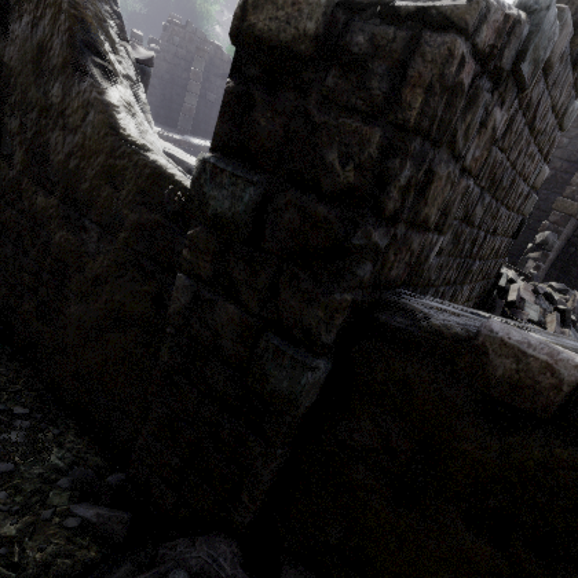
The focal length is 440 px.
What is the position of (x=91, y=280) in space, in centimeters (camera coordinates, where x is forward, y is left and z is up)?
(447, 197, 6)

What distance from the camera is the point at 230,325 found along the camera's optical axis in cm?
304

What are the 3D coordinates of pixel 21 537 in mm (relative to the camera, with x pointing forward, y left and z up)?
(3467, 2229, -2079)

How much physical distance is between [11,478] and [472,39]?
4.84 m

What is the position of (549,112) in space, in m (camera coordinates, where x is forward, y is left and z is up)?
(5.82, -3.29, 2.17)

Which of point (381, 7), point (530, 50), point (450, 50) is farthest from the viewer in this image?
point (530, 50)

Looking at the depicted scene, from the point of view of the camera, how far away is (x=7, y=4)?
17.0 feet

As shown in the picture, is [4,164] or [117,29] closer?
[117,29]

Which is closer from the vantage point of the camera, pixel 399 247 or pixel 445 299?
pixel 399 247

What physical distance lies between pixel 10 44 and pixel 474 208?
17.7 feet

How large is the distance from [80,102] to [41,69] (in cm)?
78

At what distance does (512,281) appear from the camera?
33.7 ft

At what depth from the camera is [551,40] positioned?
298 cm

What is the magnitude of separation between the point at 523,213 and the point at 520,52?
19.0 ft

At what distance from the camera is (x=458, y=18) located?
6.91ft

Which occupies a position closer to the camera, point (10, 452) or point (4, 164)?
point (10, 452)

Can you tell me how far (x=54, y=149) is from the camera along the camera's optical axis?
475 cm

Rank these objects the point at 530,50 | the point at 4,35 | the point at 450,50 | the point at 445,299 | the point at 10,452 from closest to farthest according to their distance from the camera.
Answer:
the point at 450,50, the point at 530,50, the point at 10,452, the point at 4,35, the point at 445,299

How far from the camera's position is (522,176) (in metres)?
6.39

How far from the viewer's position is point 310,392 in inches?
107

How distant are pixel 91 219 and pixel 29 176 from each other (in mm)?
1163

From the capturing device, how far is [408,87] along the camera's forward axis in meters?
2.25

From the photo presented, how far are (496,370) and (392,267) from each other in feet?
2.99
